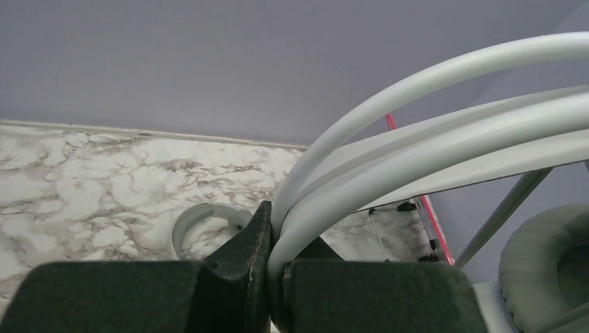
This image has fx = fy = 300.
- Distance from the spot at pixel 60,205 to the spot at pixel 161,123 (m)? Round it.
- 0.27m
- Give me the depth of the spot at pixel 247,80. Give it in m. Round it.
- 0.66m
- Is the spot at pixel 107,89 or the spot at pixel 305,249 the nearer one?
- the spot at pixel 305,249
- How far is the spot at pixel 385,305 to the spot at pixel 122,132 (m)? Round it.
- 0.81m
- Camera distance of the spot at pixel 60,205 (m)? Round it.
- 0.58m
